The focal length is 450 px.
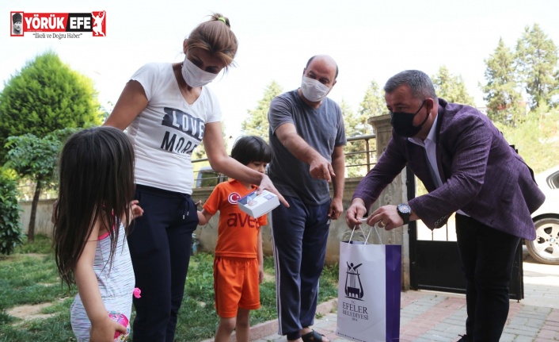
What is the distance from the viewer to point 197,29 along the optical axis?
7.36 ft

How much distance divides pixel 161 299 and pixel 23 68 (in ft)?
42.2

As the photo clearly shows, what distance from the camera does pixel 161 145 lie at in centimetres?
218

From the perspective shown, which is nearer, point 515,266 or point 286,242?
point 286,242

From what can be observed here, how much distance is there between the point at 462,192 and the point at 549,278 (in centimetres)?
490

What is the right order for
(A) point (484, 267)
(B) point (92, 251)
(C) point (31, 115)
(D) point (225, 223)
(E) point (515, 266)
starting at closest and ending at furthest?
(B) point (92, 251), (A) point (484, 267), (D) point (225, 223), (E) point (515, 266), (C) point (31, 115)

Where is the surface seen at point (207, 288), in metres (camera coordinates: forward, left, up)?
(4.81, 0.76, -1.24)

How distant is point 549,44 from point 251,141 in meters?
44.6

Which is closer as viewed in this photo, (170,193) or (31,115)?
(170,193)

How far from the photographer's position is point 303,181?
3195mm

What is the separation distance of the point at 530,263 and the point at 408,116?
20.3ft

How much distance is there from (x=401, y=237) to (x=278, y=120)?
2.82 metres

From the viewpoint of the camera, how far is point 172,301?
2.33 m

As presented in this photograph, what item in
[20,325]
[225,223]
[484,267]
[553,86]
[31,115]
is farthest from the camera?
[553,86]

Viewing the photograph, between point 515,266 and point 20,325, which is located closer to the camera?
point 20,325

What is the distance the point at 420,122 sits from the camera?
2529 millimetres

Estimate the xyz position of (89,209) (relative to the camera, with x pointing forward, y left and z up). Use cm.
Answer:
(170, 71, -14)

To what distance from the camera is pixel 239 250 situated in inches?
117

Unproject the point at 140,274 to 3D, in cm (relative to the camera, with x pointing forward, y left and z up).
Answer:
(207, 63, -47)

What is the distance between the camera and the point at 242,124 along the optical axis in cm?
4622

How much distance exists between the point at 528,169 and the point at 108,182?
2310 millimetres

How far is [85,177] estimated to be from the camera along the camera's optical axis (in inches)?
66.9

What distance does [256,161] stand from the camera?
10.4 ft
